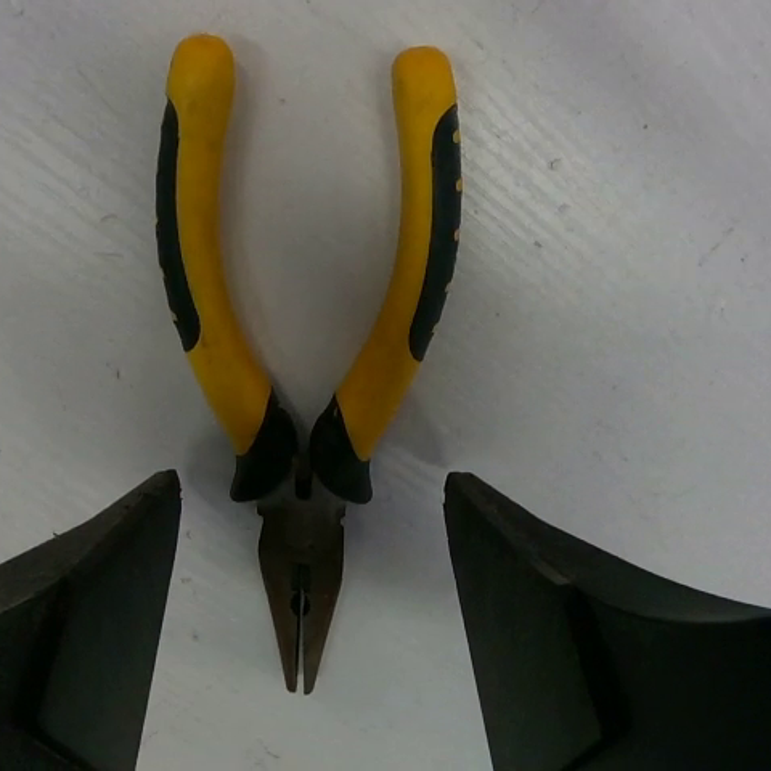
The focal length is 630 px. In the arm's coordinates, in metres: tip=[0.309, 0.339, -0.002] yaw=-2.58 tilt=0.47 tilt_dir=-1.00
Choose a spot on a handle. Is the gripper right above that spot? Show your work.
Handle: at (347, 432)
Where the gripper would land: (309, 485)
Error right in the picture ~ 0.008 m
Error up in the picture ~ 0.015 m
Picture right, in the arm's axes = (cos(yaw), sin(yaw)) = (cos(-2.58), sin(-2.58)) = (-0.846, -0.533)
Picture up, in the arm's axes = (-sin(yaw), cos(yaw)) = (0.533, -0.846)
Move = error right * picture right + error up * picture up = 0.008 * (-0.846, -0.533) + 0.015 * (0.533, -0.846) = (0.001, -0.017) m
Goal = tip + move = (0.309, 0.339) + (0.001, -0.017) = (0.310, 0.322) m
Length of the move = sqrt(0.001**2 + (-0.017)**2) = 0.017 m
Lined up (within 0.02 m)? 0.017 < 0.02, so yes
